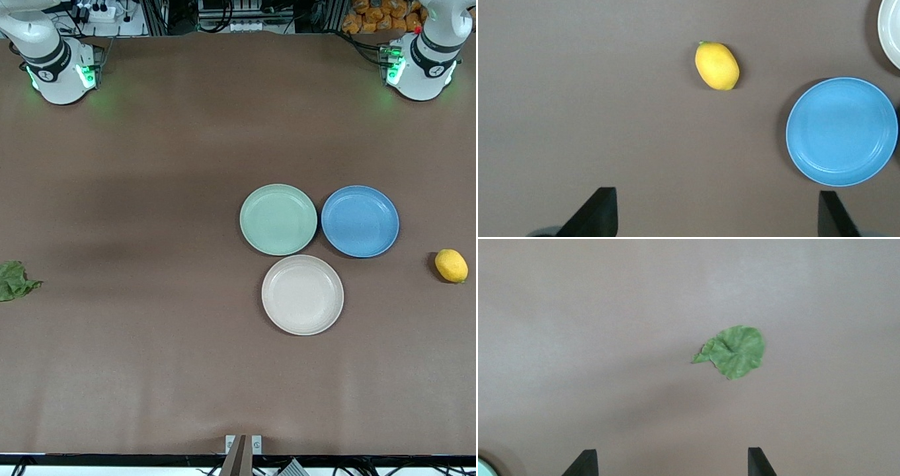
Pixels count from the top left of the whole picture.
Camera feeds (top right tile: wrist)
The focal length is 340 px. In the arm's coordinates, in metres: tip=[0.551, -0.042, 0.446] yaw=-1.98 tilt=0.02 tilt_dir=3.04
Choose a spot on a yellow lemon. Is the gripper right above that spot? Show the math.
Yellow lemon: at (717, 65)
Going straight down, the gripper lands at: (733, 87)
Offset right in the image: about -0.024 m
Offset up in the image: about 0.043 m
Image right, in the arm's axes = (cos(yaw), sin(yaw)) = (cos(-1.98), sin(-1.98)) = (-0.398, -0.917)
Image up, in the arm's axes = (-sin(yaw), cos(yaw)) = (0.917, -0.398)
Move = offset right * image right + offset up * image up = -0.024 * (-0.398, -0.917) + 0.043 * (0.917, -0.398) = (0.049, 0.005) m
Goal = tip + move = (0.551, -0.042) + (0.049, 0.005) = (0.600, -0.037) m
Length of the move = sqrt(0.049^2 + 0.005^2) = 0.049 m
Lined up (within 0.02 m)? 0.049 >= 0.02, so no
